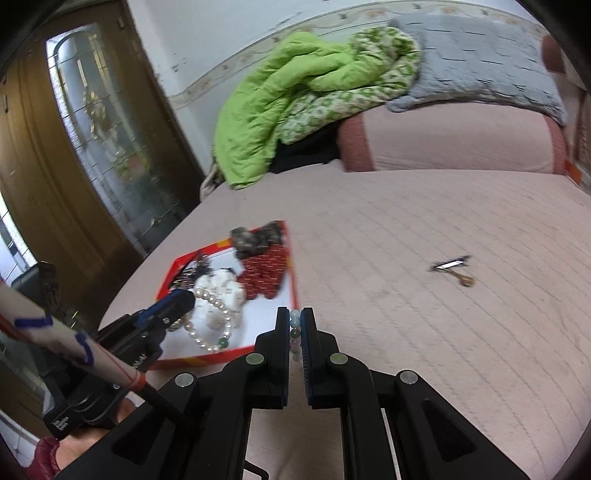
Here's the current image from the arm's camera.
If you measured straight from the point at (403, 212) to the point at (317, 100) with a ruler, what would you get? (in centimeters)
About 47.6 cm.
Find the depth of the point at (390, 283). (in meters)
Roughly 0.279 m from the viewpoint.
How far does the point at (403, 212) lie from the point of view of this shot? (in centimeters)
It's about 38.2 cm away.
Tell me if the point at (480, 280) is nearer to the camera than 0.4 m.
yes
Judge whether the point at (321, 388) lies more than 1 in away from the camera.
yes
